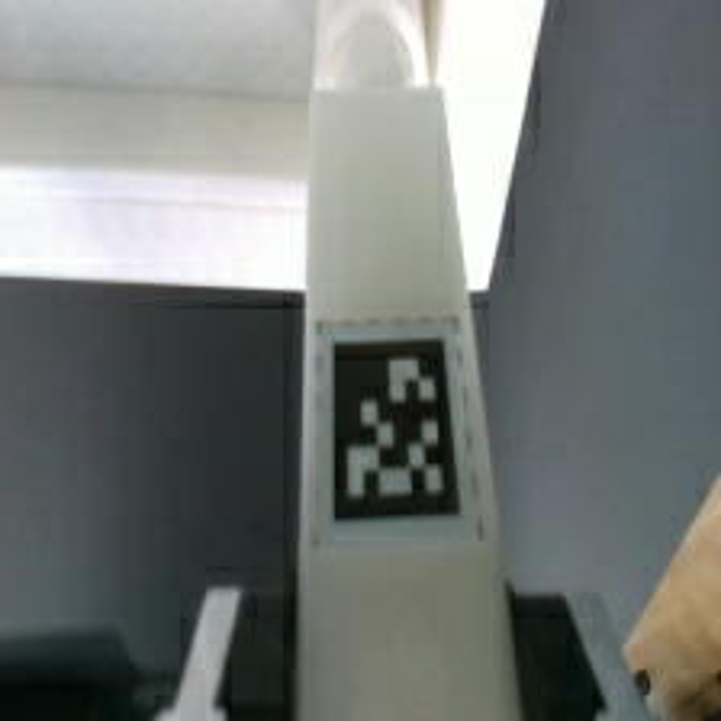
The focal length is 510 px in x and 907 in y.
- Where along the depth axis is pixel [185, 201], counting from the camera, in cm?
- Depth: 16.3 centimeters.
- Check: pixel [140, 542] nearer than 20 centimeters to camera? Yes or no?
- no
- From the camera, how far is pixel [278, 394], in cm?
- I'd estimate 25.1 centimeters.
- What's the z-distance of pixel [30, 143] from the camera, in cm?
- The camera is 16.2 centimeters from pixel [30, 143].
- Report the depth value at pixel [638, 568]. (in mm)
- Depth: 334 millimeters.
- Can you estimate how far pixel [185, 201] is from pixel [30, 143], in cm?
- The distance is about 5.0 centimeters.
